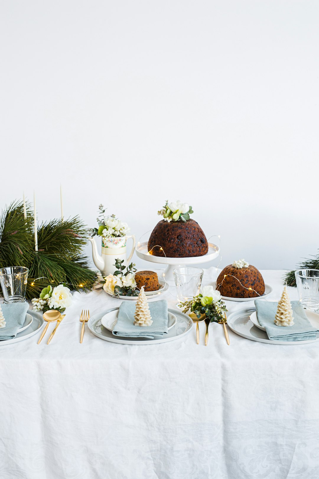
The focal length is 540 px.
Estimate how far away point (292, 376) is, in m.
1.379
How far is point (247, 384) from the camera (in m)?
1.383
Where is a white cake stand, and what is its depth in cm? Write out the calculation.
Location: (176, 260)
Edges: (138, 257), (217, 255)
Span in pixels = sqrt((217 - 138)^2 + (257 - 255)^2) = 79 px
True span: about 26.9 cm
Depth = focal length * true span / span in pixels = 540 * 26.9 / 79 = 183.9 cm
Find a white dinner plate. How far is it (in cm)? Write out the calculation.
Location: (170, 335)
Edges: (89, 329), (190, 328)
Span in pixels = sqrt((190 - 89)^2 + (329 - 328)^2) = 101 px
True span: about 28.0 cm
Depth = focal length * true span / span in pixels = 540 * 28.0 / 101 = 149.7 cm
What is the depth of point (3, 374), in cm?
138.2
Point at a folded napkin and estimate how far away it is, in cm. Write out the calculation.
Location: (142, 331)
Edges: (115, 325), (168, 317)
Span in pixels = sqrt((168 - 115)^2 + (325 - 317)^2) = 54 px
True span: about 14.6 cm
Depth = focal length * true span / span in pixels = 540 * 14.6 / 54 = 146.0 cm
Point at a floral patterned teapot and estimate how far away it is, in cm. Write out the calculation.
Location: (111, 243)
Edges: (101, 204), (111, 273)
Span in pixels = sqrt((111 - 101)^2 + (273 - 204)^2) = 70 px
True span: about 25.1 cm
Depth = focal length * true span / span in pixels = 540 * 25.1 / 70 = 193.6 cm
